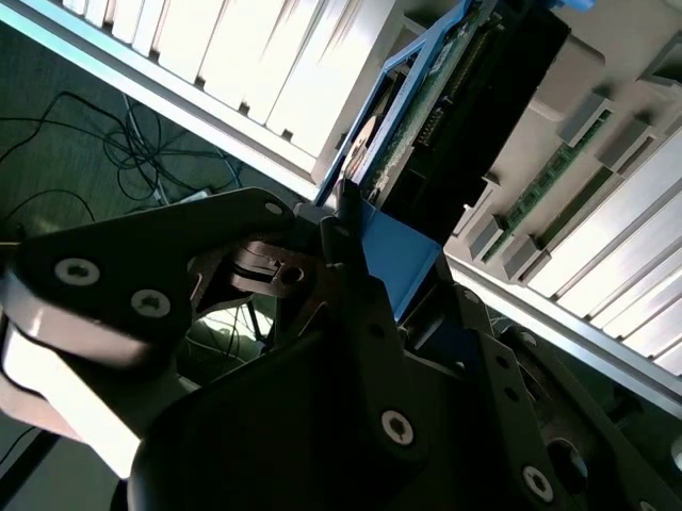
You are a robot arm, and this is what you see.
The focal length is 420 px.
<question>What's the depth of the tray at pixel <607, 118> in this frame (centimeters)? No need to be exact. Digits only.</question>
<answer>28</answer>
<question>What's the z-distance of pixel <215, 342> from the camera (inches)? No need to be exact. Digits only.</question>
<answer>64</answer>
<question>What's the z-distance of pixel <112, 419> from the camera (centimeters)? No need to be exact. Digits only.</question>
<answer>6</answer>
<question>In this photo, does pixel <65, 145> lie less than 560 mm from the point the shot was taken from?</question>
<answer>no</answer>
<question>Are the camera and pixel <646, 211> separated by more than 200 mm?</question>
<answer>yes</answer>
